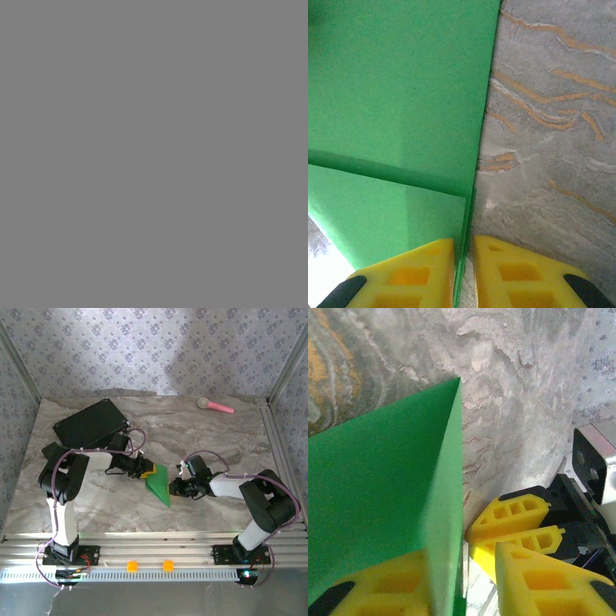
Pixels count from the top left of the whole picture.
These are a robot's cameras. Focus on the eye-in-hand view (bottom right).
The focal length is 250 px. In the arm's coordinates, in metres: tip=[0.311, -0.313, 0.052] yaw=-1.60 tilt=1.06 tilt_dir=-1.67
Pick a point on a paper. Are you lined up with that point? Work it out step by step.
Paper: at (368, 500)
Spot straight below the gripper: (394, 521)
Error right in the picture: about -0.022 m
Error up in the picture: about 0.032 m
Picture right, in the arm's axes = (cos(yaw), sin(yaw)) = (cos(-1.60), sin(-1.60)) = (-0.029, -1.000)
Picture up, in the arm's axes = (-sin(yaw), cos(yaw)) = (1.000, -0.029)
Move = error right * picture right + error up * picture up = -0.022 * (-0.029, -1.000) + 0.032 * (1.000, -0.029) = (0.033, 0.021) m
New position = tip + move = (0.311, -0.313) + (0.033, 0.021) = (0.344, -0.292) m
Distance to move = sqrt(0.033^2 + 0.021^2) = 0.039 m
Lined up (within 0.02 m)? 0.039 >= 0.02, so no
